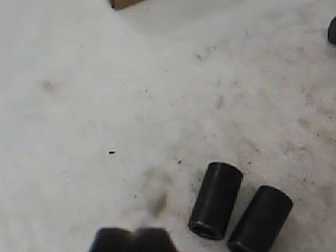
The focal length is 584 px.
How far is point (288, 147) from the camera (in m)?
0.304
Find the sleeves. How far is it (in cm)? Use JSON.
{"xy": [219, 200], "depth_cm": 27.4}
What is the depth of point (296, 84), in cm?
32.2
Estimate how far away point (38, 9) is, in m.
0.349
